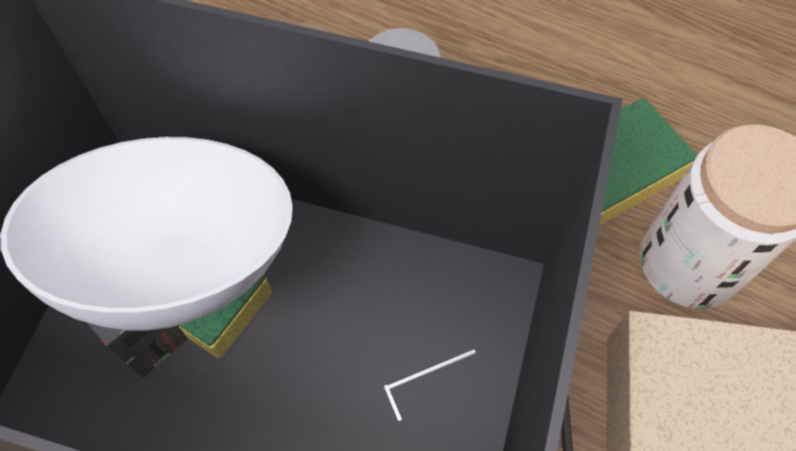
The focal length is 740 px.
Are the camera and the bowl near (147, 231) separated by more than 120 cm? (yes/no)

no

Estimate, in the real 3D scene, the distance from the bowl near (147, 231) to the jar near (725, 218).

around 39.0 cm

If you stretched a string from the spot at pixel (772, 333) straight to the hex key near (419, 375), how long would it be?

around 25.0 cm

